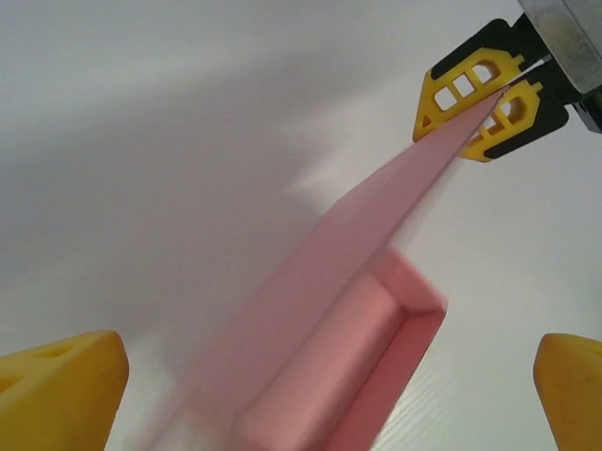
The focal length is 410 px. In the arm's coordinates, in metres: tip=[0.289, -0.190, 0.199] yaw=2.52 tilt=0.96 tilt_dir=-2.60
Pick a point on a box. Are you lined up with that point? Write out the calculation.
Box: pixel (354, 357)
Where the gripper would land if lowered vertically: (185, 361)
Offset right in the image ≈ 0.118 m
Offset up in the image ≈ 0.005 m
Image right, in the arm's axes = (cos(yaw), sin(yaw)) = (cos(2.52), sin(2.52)) = (-0.813, 0.582)
Image up, in the arm's axes = (-sin(yaw), cos(yaw)) = (-0.582, -0.813)
Move = offset right × image right + offset up × image up = 0.118 × (-0.813, 0.582) + 0.005 × (-0.582, -0.813) = (-0.099, 0.065) m
Goal = tip + move = (0.289, -0.190) + (-0.099, 0.065) = (0.190, -0.125) m
Length of the move = √((-0.099)² + 0.065²) = 0.118 m
Lined up (within 0.02 m)? 0.118 ≥ 0.02, so no
